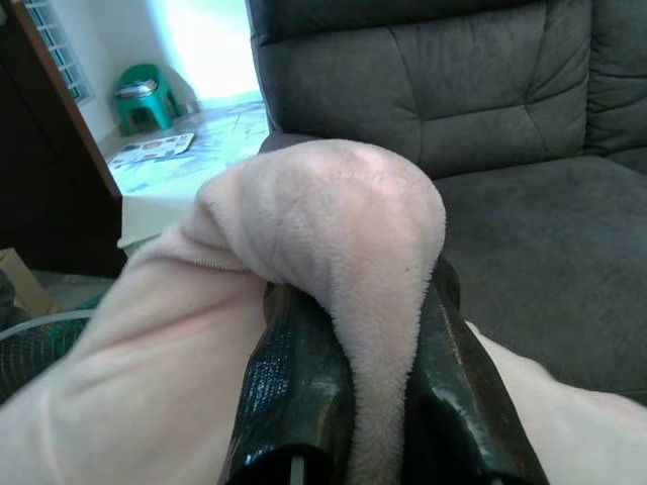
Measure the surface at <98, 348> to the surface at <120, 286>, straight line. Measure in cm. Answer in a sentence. It comes to 1.8 centimeters.
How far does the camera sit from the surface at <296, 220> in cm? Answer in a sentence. I'd say 6.4 centimeters.
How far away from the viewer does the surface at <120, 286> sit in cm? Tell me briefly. Maybe 11.8 centimeters.
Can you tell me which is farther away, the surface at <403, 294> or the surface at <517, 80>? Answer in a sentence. The surface at <517, 80> is farther.
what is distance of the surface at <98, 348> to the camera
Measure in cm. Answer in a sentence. It's about 11.2 centimeters away.
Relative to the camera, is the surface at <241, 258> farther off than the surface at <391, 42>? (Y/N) N
